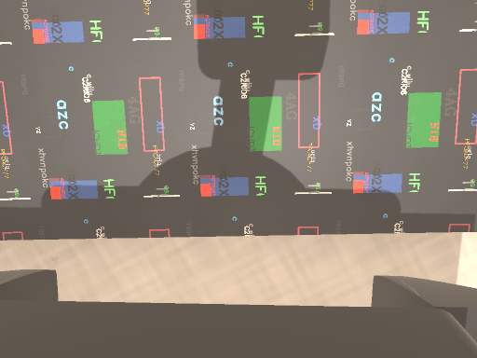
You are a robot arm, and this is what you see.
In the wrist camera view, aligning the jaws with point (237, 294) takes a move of 0.7 cm to the right and 1.3 cm down.
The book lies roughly 5.6 cm from the fingertips.
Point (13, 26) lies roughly 10.5 cm from the fingertips.
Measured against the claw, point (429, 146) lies right.
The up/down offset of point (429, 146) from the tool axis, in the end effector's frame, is 4.5 cm up.
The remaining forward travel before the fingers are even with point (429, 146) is 1.4 cm.
